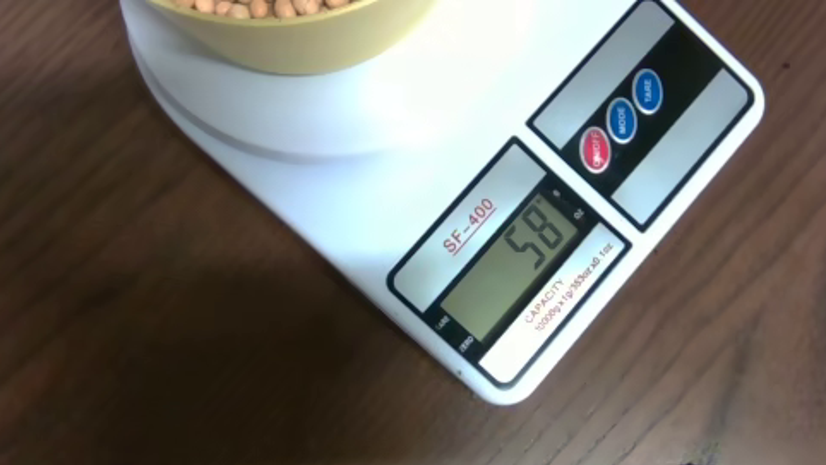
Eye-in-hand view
Query: For a person standing where the camera is and facing the same way, which hand, right or left, is farther from the display?
Result: Left
Query: From which side should air be blown at the display to move it away from the photo's middle, right or left?
Result: Left
